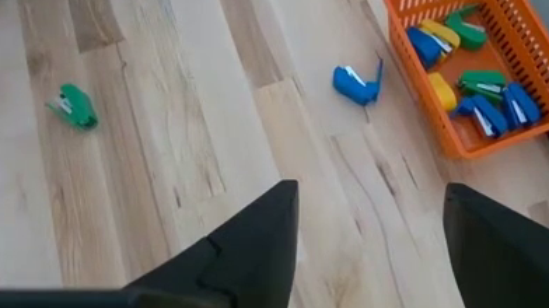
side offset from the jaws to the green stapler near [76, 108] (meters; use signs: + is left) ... 0.21
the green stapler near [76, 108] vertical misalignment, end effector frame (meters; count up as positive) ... -0.06
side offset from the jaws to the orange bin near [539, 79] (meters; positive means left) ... -0.16
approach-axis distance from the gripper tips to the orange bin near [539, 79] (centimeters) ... 27
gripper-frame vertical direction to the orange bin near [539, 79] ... down
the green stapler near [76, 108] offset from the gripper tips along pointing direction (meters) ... 0.25
